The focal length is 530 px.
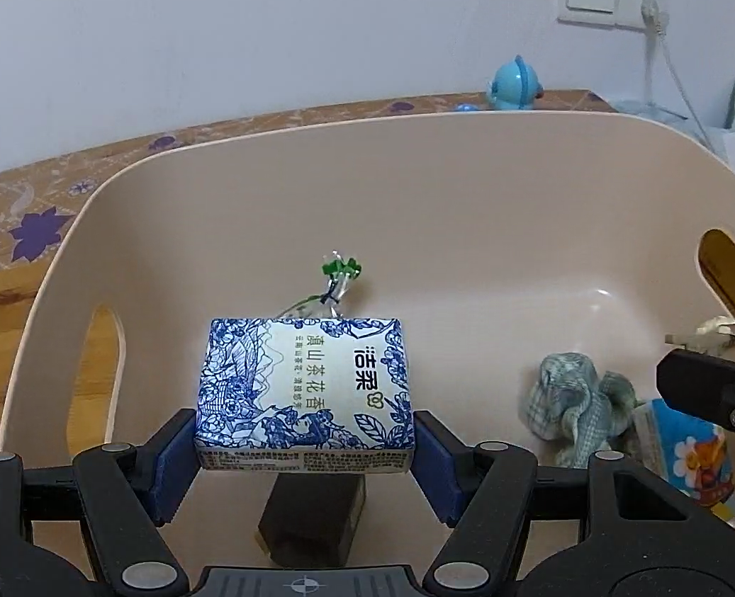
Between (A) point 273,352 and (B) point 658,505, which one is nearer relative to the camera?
(B) point 658,505

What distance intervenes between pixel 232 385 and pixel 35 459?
63mm

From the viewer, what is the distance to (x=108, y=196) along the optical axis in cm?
20.5

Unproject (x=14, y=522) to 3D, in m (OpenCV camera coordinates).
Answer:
(-0.052, 0.035, 0.062)

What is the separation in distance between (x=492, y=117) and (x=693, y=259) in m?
0.133

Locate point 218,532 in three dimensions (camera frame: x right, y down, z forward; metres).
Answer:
(-0.064, 0.105, 0.212)

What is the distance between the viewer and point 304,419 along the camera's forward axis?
140 millimetres

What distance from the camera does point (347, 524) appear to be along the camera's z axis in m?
0.184

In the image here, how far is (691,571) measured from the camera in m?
0.056

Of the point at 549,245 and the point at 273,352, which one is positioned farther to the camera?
the point at 549,245

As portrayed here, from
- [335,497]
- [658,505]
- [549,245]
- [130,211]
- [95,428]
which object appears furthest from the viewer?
[549,245]

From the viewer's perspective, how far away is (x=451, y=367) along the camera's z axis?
27.8cm

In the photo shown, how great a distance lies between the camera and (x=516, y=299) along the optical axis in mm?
311

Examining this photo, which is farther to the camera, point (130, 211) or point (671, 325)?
point (671, 325)

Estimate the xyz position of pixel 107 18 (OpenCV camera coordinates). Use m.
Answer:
(-0.246, -0.276, 0.418)

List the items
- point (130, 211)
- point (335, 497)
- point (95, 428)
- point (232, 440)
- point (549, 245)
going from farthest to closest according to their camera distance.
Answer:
point (549, 245) > point (95, 428) > point (130, 211) > point (335, 497) > point (232, 440)

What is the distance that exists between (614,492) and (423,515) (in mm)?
153

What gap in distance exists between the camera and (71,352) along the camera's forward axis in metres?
0.163

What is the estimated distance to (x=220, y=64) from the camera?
48.5 centimetres

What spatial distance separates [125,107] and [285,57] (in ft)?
0.576

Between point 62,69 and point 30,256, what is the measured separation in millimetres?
217

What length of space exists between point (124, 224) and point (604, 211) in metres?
0.255

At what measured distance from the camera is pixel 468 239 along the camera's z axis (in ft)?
0.945
